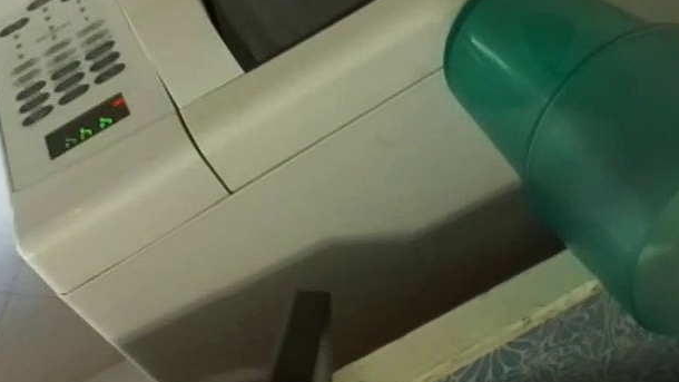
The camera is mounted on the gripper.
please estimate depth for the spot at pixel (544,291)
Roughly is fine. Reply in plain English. Looks like 31 cm.
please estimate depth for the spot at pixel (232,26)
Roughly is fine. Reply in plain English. Looks like 38 cm.
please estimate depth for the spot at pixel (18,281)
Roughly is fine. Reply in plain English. Looks like 64 cm.
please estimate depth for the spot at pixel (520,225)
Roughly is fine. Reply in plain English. Looks like 42 cm.
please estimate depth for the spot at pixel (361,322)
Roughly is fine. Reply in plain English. Looks like 41 cm.
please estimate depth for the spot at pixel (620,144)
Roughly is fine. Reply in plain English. Looks like 25 cm.
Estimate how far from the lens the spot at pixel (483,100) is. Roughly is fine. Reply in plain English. Approximately 31 cm.
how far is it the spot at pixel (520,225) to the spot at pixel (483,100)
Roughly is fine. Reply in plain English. Best guess: 12 cm.
